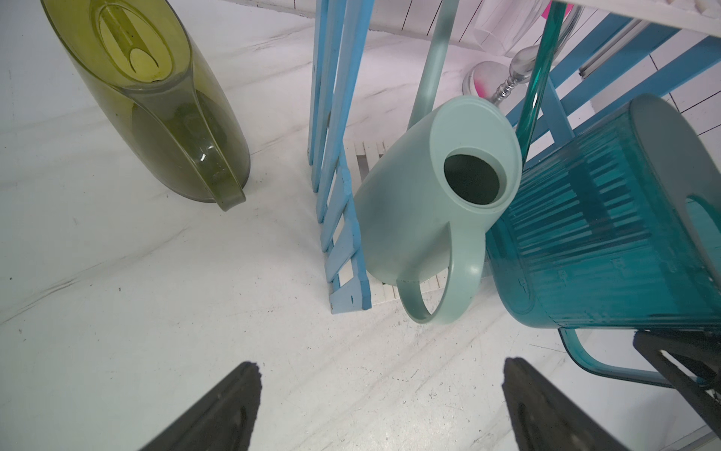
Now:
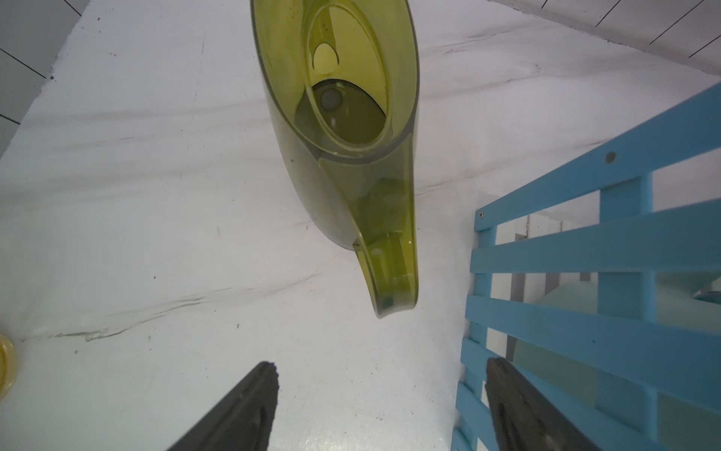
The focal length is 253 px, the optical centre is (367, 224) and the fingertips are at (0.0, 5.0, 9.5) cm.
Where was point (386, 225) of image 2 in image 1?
[194, 134]
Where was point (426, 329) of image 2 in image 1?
[290, 239]
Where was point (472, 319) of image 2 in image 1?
[324, 222]
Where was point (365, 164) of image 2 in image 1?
[164, 92]
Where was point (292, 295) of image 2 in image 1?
[168, 250]
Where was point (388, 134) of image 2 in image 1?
[175, 72]
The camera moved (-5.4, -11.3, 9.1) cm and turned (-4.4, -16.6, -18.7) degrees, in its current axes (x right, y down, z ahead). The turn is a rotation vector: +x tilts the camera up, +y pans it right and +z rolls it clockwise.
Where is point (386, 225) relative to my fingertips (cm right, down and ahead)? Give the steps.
Same point in image 1: (194, 134)
Lens distortion: small
Corrected for the turn = (194, 134) rotated by (4.4, 16.6, 18.7) degrees = (317, 88)
Parallax in y = 88 - 225 = -137 px
Pixels from centre = 88 - 224 = -136 px
Depth = (focal length × move down - pixels from centre × move ahead) / parallax = (253 × (-11.3) - (-136) × 9.1) / (-137) = (-2858.9 - (-1237.6)) / (-137) = -1621.3 / (-137) = 11.8 cm
Right of the camera = (x - centre x) × depth / focal length = (386 - 367) × 11.8 / 253 = 0.9 cm
Down from the camera = (y - centre y) × depth / focal length = (225 - 224) × 11.8 / 253 = 0.0 cm
Offset = (right, down, depth) - fingertips = (0.9, 0.0, 11.8) - (0.0, 5.0, 9.5) = (0.9, -5.0, 2.3) cm
Between the fingers? no
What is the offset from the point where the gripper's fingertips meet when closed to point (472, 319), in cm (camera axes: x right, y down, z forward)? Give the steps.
Same point in image 1: (324, 222)
Lens distortion: small
Corrected for the turn = (324, 222) rotated by (4.4, 16.6, 18.7) degrees = (403, 201)
Parallax in y = 201 - 319 = -118 px
Pixels from centre = 201 - 224 = -23 px
Depth = (focal length × move down - pixels from centre × move ahead) / parallax = (253 × (-11.3) - (-23) × 9.1) / (-118) = (-2858.9 - (-209.3)) / (-118) = -2649.6 / (-118) = 22.5 cm
Right of the camera ≈ 9.3 cm
Down from the camera ≈ 7.9 cm
Offset = (right, down, depth) - fingertips = (9.3, 7.9, 22.5) - (0.0, 5.0, 9.5) = (9.3, 2.9, 13.0) cm
Between the fingers? no
